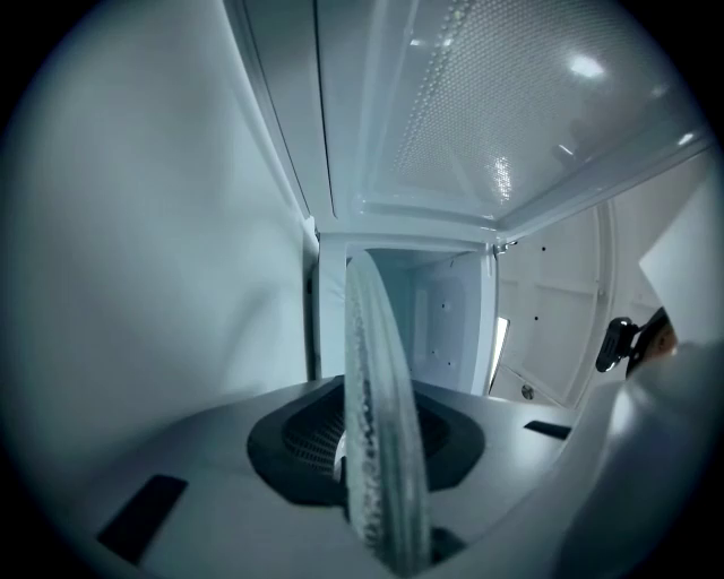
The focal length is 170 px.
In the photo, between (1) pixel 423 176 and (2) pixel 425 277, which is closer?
(1) pixel 423 176

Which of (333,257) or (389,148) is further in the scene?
(333,257)

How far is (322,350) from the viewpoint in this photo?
17.8 centimetres

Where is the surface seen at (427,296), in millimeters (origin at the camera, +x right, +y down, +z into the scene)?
(152, 15, 387)

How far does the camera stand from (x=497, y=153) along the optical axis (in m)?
0.066

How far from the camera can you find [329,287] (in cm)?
17.9

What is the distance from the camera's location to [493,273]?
19.6 centimetres

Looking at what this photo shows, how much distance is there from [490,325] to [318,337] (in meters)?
0.220

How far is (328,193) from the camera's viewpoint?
10.7 centimetres

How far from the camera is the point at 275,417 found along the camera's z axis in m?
0.057

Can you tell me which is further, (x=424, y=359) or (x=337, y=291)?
(x=424, y=359)

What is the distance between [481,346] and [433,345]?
0.174 m

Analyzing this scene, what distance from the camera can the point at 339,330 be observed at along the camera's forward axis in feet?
0.590

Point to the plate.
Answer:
(378,430)

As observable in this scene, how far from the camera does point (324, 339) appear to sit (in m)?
0.178

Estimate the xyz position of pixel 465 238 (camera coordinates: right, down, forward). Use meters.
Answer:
(0.114, -0.058, 0.168)

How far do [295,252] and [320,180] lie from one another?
8.5 centimetres

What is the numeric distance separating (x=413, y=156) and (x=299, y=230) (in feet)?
0.420
